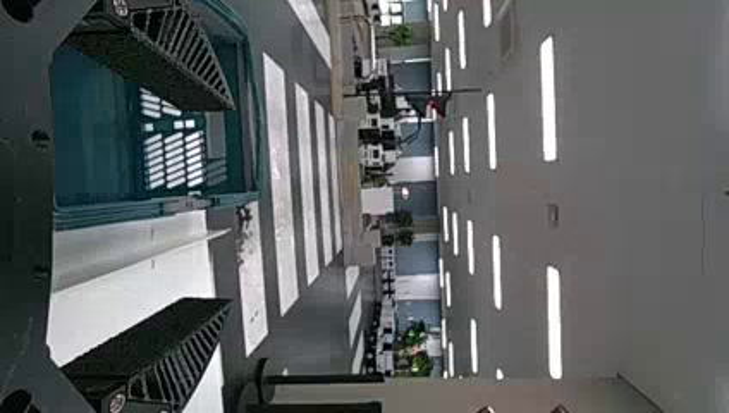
Question: Relative to the camera, is pixel (604, 167) farther off than pixel (239, 372)? (yes/no)
Answer: Yes

Question: Is pixel (612, 372) at a shallower depth than pixel (556, 143)? (yes/no)
Answer: Yes

Question: Pixel (661, 154) nearer to the lens than pixel (293, 226)? (yes/no)
Answer: Yes

Question: Quick one: depth of pixel (408, 93) (meters)? Reply in plain English.
Answer: Pixel (408, 93) appears at a camera distance of 6.41 meters.

